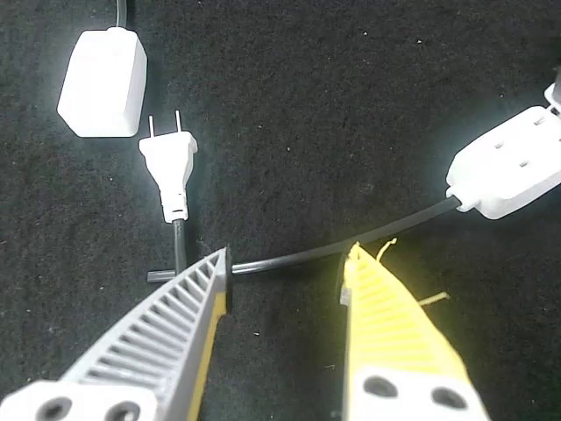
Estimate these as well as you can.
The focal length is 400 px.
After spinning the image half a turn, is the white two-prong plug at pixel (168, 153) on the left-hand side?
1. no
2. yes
1
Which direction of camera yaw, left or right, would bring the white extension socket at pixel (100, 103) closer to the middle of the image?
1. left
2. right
1
